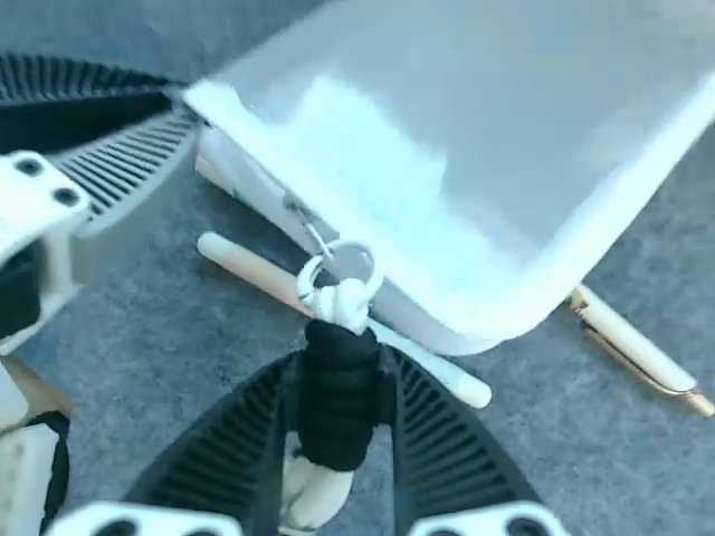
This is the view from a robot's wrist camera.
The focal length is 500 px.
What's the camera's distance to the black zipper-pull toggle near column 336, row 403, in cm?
Roughly 11.6 cm.
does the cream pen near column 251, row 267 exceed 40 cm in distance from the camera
No.
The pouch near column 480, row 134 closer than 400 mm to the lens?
Yes.
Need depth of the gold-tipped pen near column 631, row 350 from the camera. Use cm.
Roughly 20.6 cm.
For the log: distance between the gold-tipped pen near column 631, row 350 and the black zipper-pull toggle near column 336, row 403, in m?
Roughly 0.145 m.
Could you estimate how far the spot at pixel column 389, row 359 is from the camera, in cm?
Roughly 12.1 cm.
